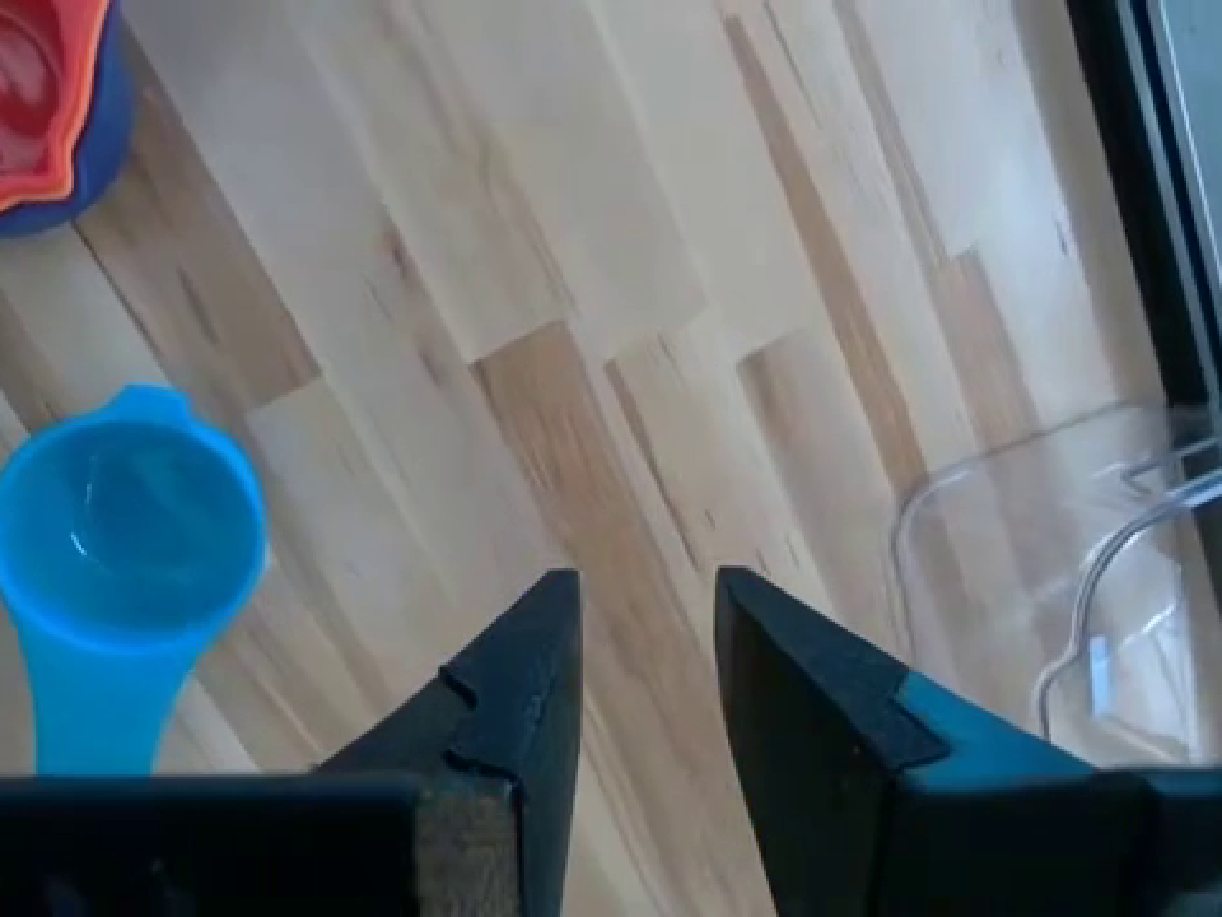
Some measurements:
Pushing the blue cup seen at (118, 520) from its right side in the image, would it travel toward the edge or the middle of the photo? the edge
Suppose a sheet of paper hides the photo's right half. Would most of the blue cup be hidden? no
